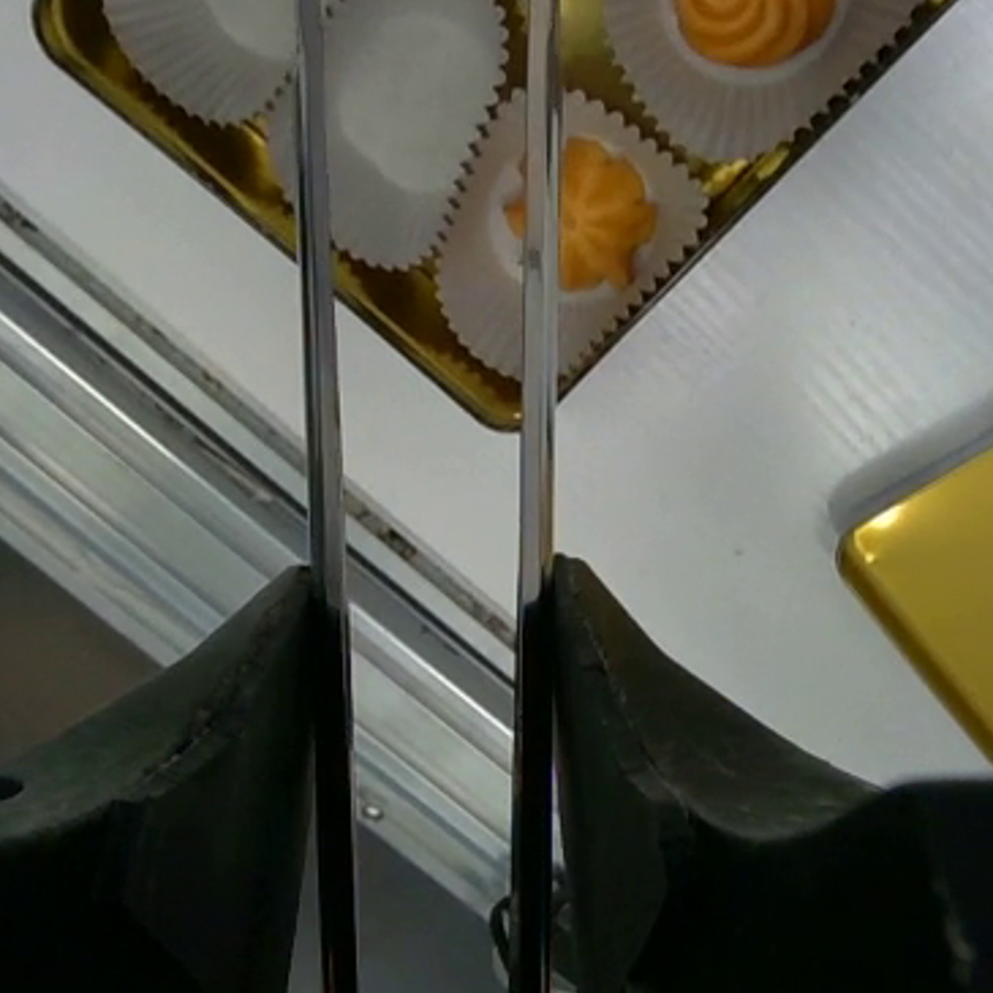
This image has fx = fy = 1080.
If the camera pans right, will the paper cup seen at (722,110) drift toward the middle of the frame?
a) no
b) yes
b
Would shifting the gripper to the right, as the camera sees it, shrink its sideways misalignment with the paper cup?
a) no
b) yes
b
